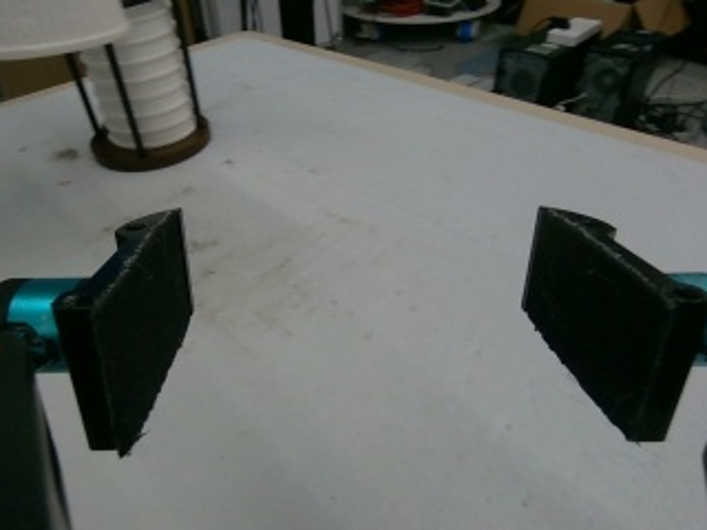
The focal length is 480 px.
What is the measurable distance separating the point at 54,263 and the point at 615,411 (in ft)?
1.081

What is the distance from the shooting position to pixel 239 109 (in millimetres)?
496

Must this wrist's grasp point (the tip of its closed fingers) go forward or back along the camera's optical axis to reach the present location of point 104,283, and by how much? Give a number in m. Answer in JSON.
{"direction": "back", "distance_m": 0.038}

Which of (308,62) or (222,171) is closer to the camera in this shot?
(222,171)

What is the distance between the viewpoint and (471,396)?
0.229 m

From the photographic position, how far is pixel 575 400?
0.748ft

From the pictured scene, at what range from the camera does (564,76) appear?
1.581 m

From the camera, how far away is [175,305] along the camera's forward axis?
3.94 inches

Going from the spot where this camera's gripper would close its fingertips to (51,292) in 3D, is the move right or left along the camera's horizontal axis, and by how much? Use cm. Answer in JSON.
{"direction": "left", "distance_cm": 5.3}

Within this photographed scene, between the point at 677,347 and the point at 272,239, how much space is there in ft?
0.885

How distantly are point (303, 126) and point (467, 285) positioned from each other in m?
0.252

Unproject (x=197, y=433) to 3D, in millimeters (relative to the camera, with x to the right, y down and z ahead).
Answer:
(-71, 77, 213)

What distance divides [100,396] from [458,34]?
331.8 centimetres

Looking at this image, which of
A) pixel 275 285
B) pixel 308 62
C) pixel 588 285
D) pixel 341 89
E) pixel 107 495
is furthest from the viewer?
pixel 308 62

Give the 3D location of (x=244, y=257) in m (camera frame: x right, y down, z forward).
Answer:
(-0.072, -0.005, 0.309)

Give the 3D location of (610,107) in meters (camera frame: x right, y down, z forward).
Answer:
(0.824, -0.509, 1.595)

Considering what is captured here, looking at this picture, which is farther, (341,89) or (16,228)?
(341,89)

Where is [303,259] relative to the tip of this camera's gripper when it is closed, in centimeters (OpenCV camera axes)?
(-3.3, -1.0, 19.3)

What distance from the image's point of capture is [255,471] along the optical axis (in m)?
0.200

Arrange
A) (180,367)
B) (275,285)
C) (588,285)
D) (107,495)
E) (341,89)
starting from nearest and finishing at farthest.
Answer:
(588,285) < (107,495) < (180,367) < (275,285) < (341,89)

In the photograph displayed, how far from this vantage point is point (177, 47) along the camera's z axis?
0.383m

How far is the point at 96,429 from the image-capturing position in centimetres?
7.3

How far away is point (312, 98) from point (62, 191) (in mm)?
265

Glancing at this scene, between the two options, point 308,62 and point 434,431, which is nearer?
point 434,431

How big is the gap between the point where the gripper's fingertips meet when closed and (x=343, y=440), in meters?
0.122

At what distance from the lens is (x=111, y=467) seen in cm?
20.1

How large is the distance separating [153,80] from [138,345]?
0.357 metres
